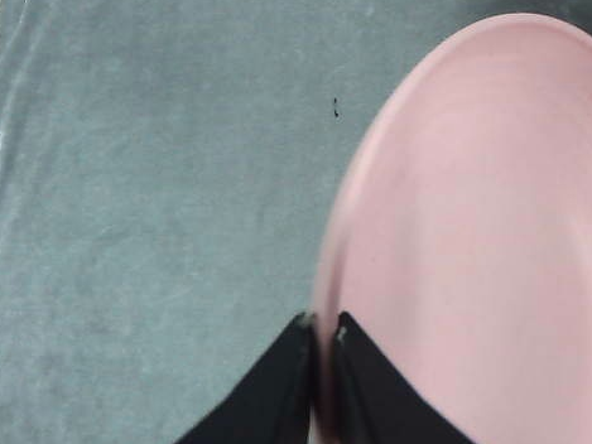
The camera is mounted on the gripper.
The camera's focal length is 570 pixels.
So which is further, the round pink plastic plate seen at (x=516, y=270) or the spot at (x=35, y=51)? spot at (x=35, y=51)
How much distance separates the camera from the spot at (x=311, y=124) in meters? 0.452
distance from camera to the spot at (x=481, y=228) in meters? 0.165
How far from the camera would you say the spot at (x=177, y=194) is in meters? 0.483
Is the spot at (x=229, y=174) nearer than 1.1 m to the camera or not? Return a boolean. true
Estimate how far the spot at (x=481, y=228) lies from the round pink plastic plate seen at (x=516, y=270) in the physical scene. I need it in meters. 0.020
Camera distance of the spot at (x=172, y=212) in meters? 0.482
